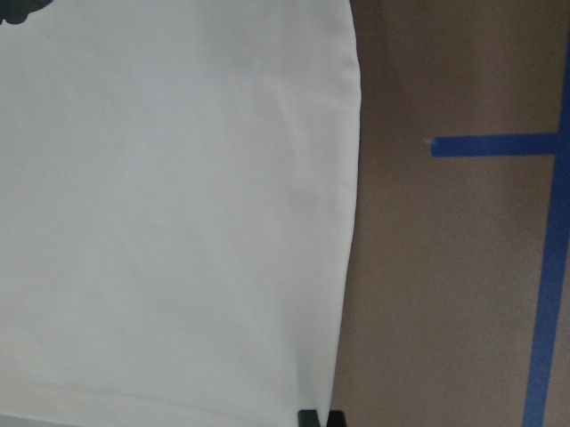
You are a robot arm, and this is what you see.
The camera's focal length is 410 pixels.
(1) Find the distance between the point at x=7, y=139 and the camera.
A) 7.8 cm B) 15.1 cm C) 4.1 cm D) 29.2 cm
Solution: D
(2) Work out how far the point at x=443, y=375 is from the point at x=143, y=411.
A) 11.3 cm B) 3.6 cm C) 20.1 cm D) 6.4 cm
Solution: C
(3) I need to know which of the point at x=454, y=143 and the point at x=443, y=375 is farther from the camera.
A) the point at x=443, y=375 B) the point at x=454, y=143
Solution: A
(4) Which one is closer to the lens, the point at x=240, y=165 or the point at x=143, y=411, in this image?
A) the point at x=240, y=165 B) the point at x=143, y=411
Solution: A
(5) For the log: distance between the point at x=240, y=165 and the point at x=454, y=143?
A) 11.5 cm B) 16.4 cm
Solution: A
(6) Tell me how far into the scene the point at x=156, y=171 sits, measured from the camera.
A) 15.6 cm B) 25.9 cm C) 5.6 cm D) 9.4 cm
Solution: B
